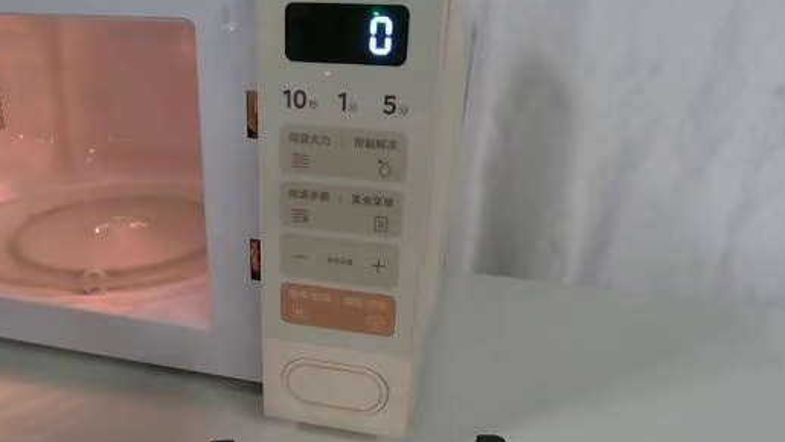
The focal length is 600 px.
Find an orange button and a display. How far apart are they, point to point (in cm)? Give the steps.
Orange button: pixel (322, 307), depth ≈ 30.2 cm
Display: pixel (325, 32), depth ≈ 25.1 cm
Offset in the image plane ≈ 11.9 cm
Depth offset = 30.2 − 25.1 = 5.1 cm
Distance = √(offset in the image plane² + depth offset²) = √(11.9² + 5.1²) = 12.9 cm
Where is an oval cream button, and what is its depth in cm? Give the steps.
Location: (336, 386)
Opposite edges: (282, 379), (387, 393)
Size in the image = √((387 − 282)² + (393 − 379)²) = 106 px
Real size ≈ 5.7 cm
Distance = focal length × real size / size in the image = 600 × 5.7 / 106 = 32.3 cm
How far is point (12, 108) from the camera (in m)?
0.573
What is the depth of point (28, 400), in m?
0.367
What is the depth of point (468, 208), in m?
0.623
